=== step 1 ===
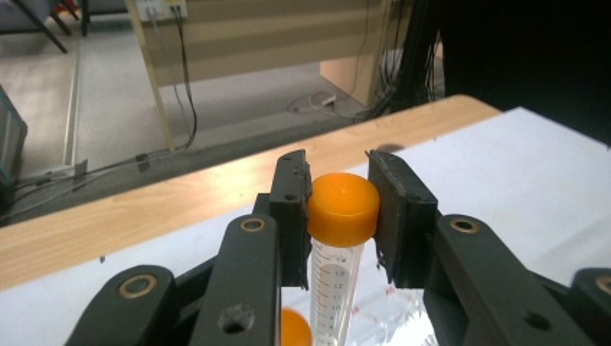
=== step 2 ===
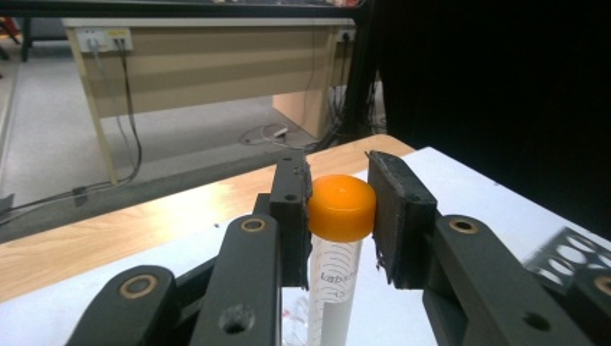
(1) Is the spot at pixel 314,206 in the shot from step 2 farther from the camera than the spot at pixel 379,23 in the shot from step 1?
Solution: Nope
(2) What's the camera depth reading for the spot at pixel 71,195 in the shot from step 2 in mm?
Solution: 1377
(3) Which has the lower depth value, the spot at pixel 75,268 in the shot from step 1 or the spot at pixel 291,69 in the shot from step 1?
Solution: spot at pixel 75,268 in the shot from step 1
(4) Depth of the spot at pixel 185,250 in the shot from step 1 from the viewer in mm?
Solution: 272
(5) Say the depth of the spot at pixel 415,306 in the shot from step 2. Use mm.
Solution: 287
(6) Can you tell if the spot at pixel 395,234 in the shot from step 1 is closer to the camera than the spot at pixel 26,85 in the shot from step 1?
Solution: Yep
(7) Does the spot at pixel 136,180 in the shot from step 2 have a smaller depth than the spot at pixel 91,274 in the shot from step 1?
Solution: Nope
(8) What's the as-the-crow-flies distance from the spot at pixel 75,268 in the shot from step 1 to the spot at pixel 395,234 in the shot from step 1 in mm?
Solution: 280
